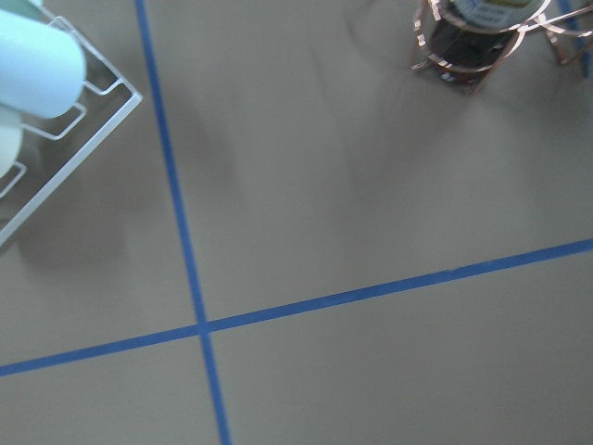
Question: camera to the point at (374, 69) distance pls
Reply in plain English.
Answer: 0.411 metres or so.

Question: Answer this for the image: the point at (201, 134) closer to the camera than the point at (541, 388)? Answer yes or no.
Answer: no

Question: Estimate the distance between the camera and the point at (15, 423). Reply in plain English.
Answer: Its depth is about 0.419 metres.

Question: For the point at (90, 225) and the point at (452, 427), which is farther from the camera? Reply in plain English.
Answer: Probably the point at (90, 225).

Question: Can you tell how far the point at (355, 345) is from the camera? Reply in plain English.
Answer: I'd say 0.386 metres.

